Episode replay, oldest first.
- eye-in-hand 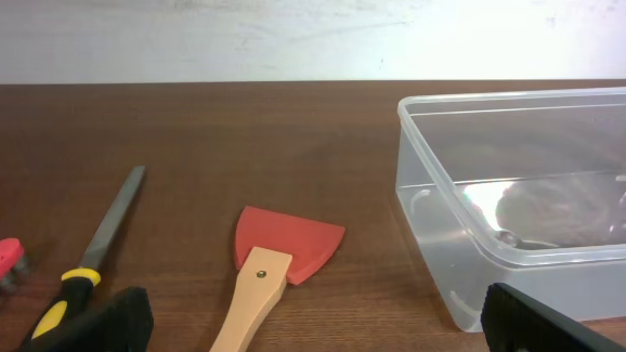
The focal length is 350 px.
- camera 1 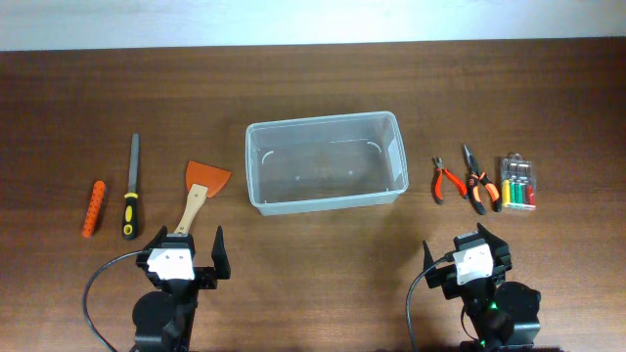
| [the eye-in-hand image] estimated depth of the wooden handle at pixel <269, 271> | 11 inches |
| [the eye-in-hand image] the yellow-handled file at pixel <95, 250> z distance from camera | 12 inches |
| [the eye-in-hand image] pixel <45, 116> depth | 20 inches |
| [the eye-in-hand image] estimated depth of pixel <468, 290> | 9 inches |
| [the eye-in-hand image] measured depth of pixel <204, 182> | 15 inches |
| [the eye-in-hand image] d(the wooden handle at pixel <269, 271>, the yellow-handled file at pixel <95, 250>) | 6 inches |
